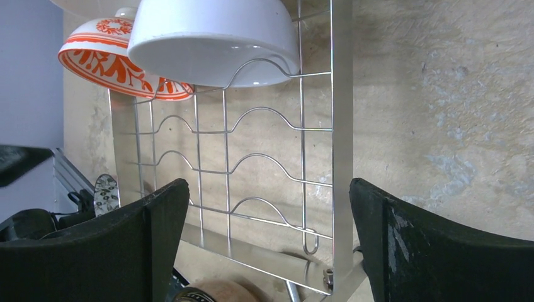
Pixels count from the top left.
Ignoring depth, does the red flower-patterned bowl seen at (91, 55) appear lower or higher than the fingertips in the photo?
Higher.
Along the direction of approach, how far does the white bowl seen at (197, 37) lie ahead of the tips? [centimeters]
6.4 cm.
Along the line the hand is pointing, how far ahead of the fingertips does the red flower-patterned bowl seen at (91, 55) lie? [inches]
6.3 in.
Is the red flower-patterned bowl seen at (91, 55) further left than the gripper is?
Yes.
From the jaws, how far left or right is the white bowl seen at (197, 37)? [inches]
1.6 in to the left.
